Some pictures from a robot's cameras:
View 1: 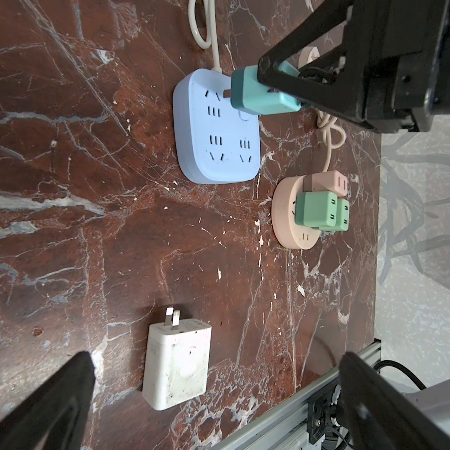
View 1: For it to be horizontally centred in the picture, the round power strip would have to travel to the left.
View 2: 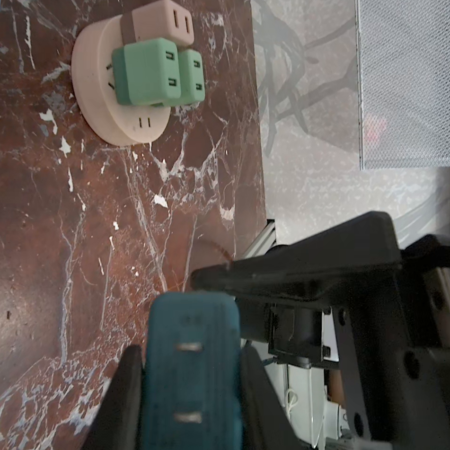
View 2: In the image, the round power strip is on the left.
